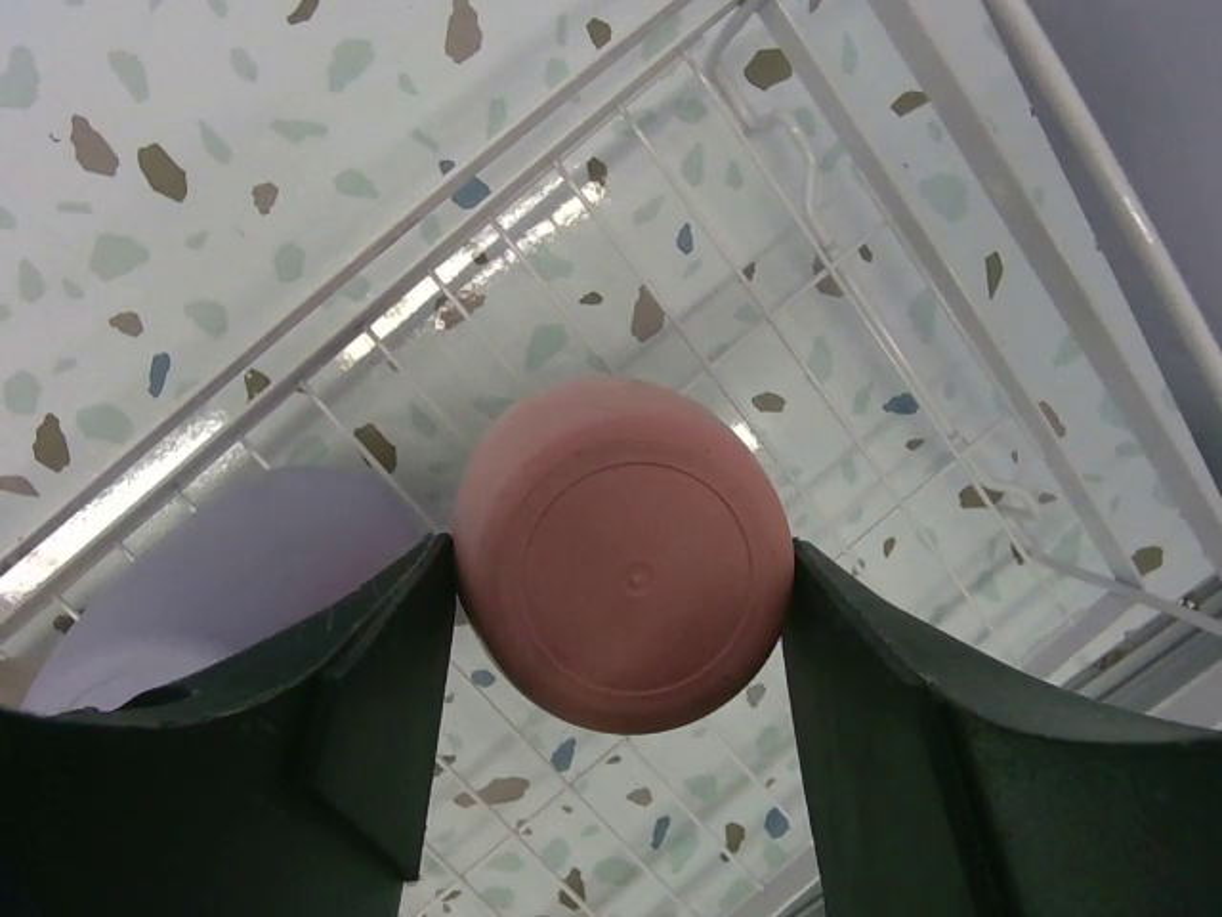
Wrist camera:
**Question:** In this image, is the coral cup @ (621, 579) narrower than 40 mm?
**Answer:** no

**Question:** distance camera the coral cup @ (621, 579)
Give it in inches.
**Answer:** 4.8 in or so.

